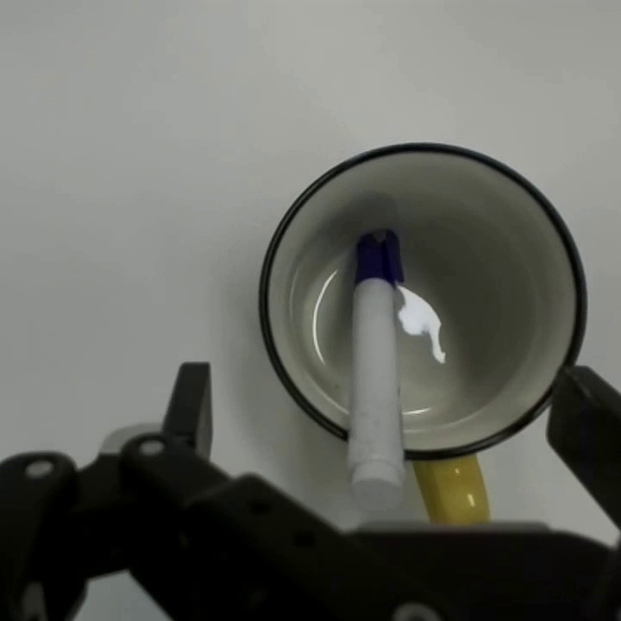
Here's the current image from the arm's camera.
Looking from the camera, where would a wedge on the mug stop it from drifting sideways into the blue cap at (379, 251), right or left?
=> left
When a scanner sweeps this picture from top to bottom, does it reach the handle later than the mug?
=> yes
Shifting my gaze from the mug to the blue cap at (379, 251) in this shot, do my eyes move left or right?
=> left
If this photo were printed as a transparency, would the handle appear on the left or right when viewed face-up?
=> right
